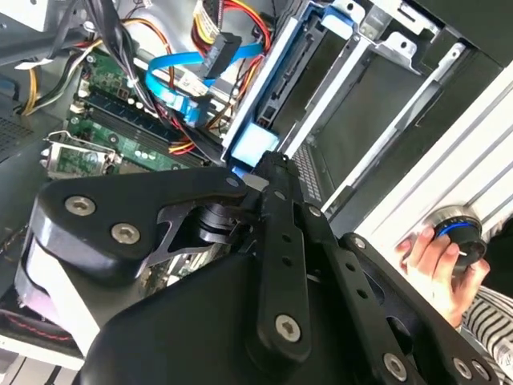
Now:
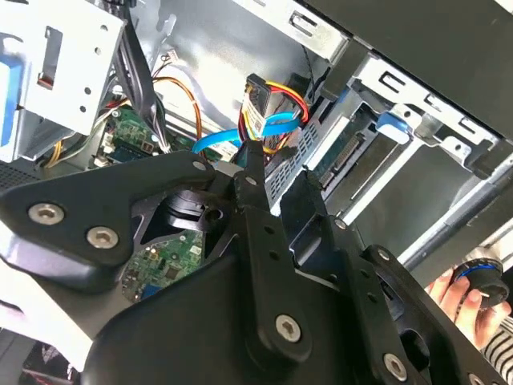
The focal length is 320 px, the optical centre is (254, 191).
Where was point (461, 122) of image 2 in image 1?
[400, 8]
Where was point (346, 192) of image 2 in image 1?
[299, 100]
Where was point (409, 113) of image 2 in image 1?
[351, 5]
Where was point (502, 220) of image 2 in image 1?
[450, 119]
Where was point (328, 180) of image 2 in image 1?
[281, 87]
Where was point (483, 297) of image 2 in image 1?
[461, 255]
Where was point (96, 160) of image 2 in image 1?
[72, 106]
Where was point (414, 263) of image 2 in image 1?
[369, 173]
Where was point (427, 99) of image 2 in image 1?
out of view
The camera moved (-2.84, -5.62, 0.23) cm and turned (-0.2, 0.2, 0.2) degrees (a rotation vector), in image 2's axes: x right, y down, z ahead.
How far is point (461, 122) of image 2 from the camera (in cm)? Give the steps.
Match in image 1: (400, 8)
Lens distortion: small
Without the rotation = (400, 8) rotated by (0.2, -0.2, -0.2) degrees = (398, 6)
Disparity in y = 6 − 122 = -116 px
Pixels from centre = 6 − 191 = -185 px
Depth = (focal length × move down − pixels from centre × move ahead) / disparity = (320 × (-5.62) − (-185) × 0.23) / (-116) = (-1798.4 − (-42.55)) / (-116) = -1755.85 / (-116) = 15.1 cm
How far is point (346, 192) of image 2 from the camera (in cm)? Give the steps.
Match in image 1: (299, 100)
Lens distortion: small
Without the rotation = (299, 100) rotated by (0.2, -0.2, -0.2) degrees = (298, 99)
Disparity in y = 99 − 192 = -93 px
Pixels from centre = 99 − 191 = -92 px
Depth = (focal length × move down − pixels from centre × move ahead) / disparity = (320 × (-5.62) − (-92) × 0.23) / (-93) = (-1798.4 − (-21.16)) / (-93) = -1777.24 / (-93) = 19.1 cm
